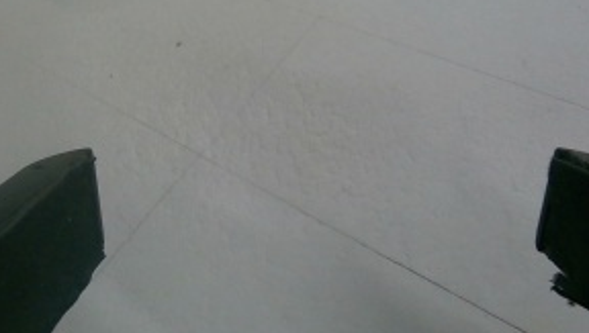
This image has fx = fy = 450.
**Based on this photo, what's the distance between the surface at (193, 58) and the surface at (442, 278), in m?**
distance from the surface at (193, 58) to the surface at (442, 278) is roughly 0.141 metres

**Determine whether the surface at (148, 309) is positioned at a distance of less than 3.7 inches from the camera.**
No

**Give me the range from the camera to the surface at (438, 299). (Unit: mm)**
The z-distance from the camera to the surface at (438, 299) is 142 millimetres.

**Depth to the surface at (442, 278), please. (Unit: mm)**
Measured from the camera, the surface at (442, 278) is 145 millimetres away.

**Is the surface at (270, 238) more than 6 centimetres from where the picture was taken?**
Yes

